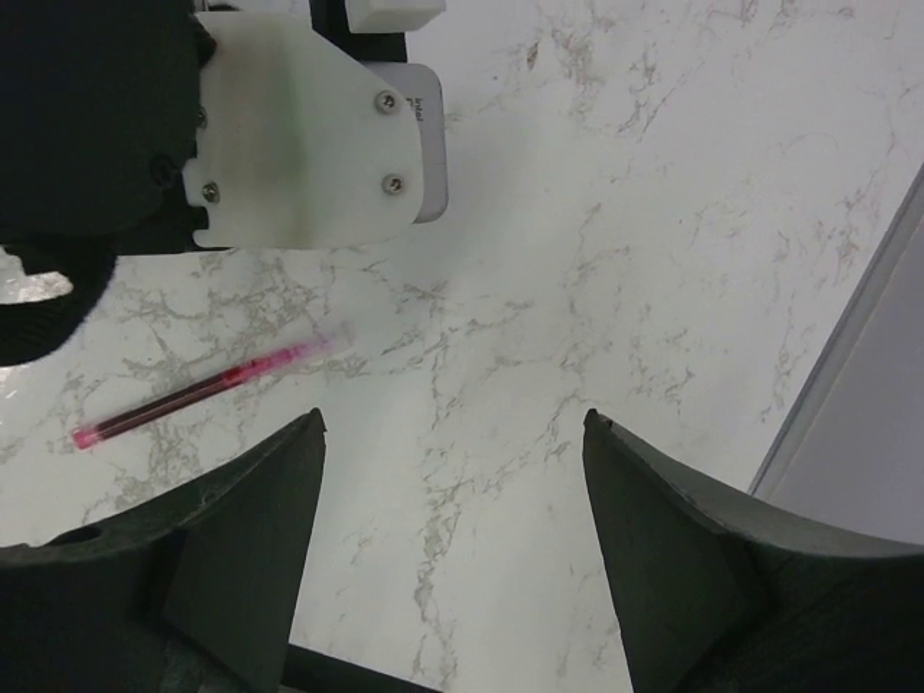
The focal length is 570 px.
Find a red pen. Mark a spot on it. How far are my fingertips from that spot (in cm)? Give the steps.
Where the fingertips would meet: pixel (452, 426), depth ≈ 14.9 cm
Red pen: pixel (319, 347), depth ≈ 30.4 cm
Ahead = object depth - fingertip depth = 30.4 - 14.9 = 15.5 cm
Right of the fingertips ≈ -7.3 cm
Down from the fingertips ≈ -2.1 cm
Distance = √(ahead² + right² + down²) = √(15.5² + (-7.3)² + (-2.1)²) = 17.3 cm
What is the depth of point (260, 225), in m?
0.161
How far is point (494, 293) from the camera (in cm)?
32.5
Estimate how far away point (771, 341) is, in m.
0.379
